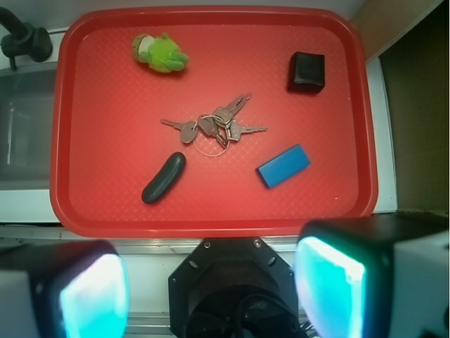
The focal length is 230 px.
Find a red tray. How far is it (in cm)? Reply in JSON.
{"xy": [111, 144], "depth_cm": 29.7}
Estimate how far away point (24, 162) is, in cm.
29.9
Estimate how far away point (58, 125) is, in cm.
28.5
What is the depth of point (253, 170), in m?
0.299
